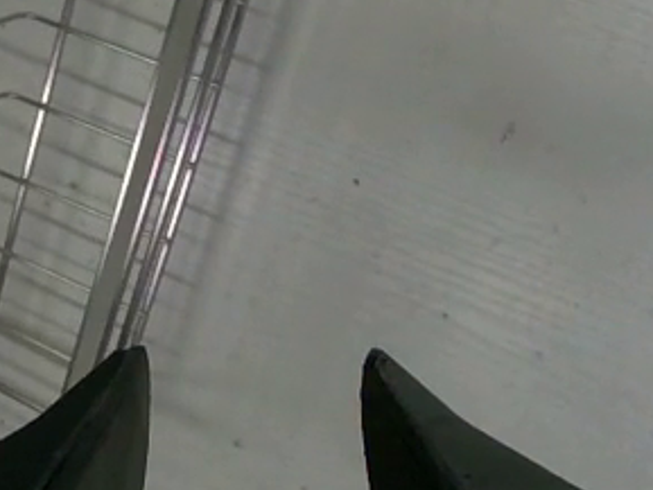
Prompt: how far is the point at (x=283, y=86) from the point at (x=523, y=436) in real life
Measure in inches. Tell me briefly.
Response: 5.9 inches or so.

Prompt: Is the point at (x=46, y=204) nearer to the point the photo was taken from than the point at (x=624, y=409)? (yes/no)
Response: no

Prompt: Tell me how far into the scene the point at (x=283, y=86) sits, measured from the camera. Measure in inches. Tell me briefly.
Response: It's about 12.5 inches away.

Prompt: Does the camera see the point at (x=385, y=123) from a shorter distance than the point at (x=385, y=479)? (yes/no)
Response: no

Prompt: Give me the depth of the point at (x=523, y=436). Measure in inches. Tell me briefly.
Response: Close to 12.6 inches.

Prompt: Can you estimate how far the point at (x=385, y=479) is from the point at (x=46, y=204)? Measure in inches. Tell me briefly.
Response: Roughly 10.6 inches in a straight line.

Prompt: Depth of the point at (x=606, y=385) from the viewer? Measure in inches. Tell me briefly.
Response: Depth: 12.1 inches.

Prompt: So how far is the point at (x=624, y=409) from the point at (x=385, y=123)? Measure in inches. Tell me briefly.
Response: ~5.0 inches

